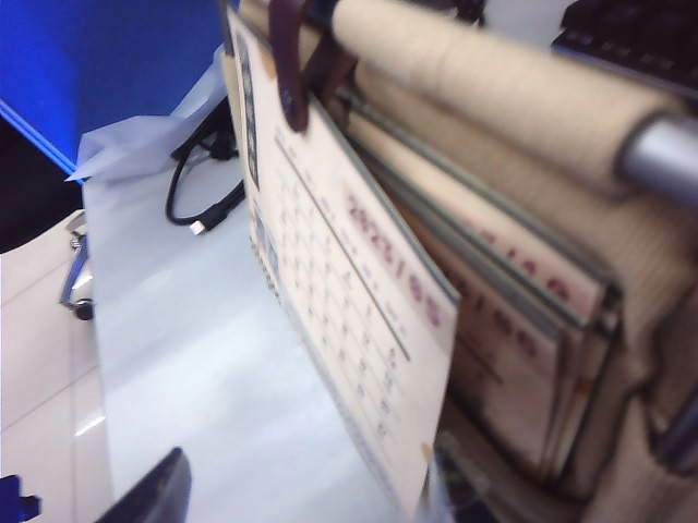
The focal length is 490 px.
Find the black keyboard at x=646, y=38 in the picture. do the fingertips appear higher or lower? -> lower
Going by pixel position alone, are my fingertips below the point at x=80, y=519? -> no
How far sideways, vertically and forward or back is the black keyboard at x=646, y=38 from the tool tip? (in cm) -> right by 14.1 cm, up by 4.9 cm, forward by 19.3 cm
